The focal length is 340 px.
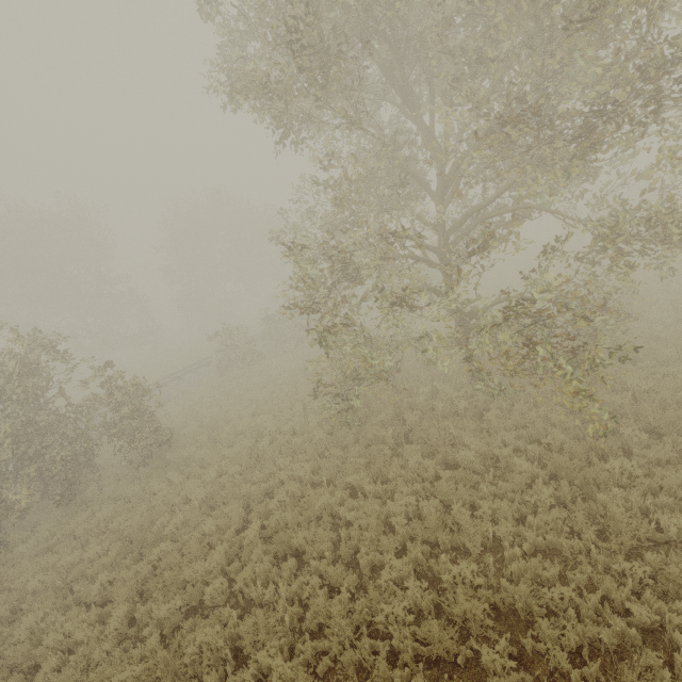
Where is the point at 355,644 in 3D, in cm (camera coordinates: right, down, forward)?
(24, 513, 577)

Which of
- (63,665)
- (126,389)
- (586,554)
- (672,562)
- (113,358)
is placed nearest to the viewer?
(672,562)

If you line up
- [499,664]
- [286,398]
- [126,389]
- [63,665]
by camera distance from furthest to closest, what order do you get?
[286,398] > [126,389] > [63,665] > [499,664]

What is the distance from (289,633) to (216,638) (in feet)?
4.20

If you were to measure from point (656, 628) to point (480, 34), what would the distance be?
10.9 meters

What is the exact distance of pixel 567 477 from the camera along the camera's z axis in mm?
7535

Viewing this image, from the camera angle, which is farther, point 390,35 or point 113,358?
point 113,358

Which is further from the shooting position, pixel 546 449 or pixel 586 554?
pixel 546 449

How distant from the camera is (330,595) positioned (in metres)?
6.81

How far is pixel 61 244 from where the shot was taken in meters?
31.0

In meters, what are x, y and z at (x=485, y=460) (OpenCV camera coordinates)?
(3.73, 3.10, 8.80)

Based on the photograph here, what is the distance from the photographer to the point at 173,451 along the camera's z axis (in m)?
14.3

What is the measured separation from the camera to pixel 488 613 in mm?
5719

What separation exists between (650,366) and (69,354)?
62.6 feet

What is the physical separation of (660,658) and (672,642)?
0.28 metres

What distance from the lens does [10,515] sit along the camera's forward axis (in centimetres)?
1205

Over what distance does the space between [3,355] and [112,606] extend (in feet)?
26.4

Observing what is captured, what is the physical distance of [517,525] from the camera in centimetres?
678

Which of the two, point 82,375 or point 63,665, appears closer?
point 63,665

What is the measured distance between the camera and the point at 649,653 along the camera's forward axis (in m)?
4.61

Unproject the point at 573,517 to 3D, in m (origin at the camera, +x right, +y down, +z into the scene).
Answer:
(4.54, 3.44, 6.64)

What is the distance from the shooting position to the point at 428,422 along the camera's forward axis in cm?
1086
